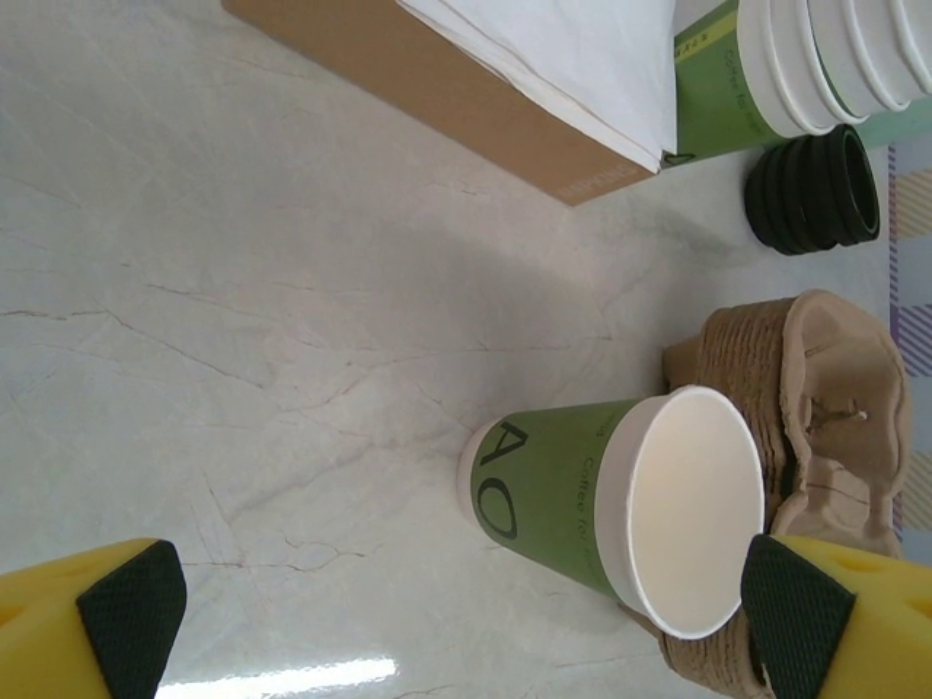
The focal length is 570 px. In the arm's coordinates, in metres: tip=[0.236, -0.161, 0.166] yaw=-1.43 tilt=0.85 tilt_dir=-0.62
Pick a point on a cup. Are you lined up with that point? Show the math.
Cup: at (629, 495)
Going straight down, the gripper lands at: (210, 489)
Error right in the image: about 0.096 m
Error up in the image: about 0.001 m
Image right, in the arm's axes = (cos(yaw), sin(yaw)) = (cos(-1.43), sin(-1.43)) = (0.140, -0.990)
Image up, in the arm's axes = (-sin(yaw), cos(yaw)) = (0.990, 0.140)
Move = error right * image right + error up * image up = 0.096 * (0.140, -0.990) + 0.001 * (0.990, 0.140) = (0.014, -0.095) m
Target = tip + move = (0.236, -0.161) + (0.014, -0.095) = (0.250, -0.256) m
Distance to move = sqrt(0.014^2 + (-0.095)^2) = 0.096 m
Lined up (within 0.02 m)? 0.096 >= 0.02, so no
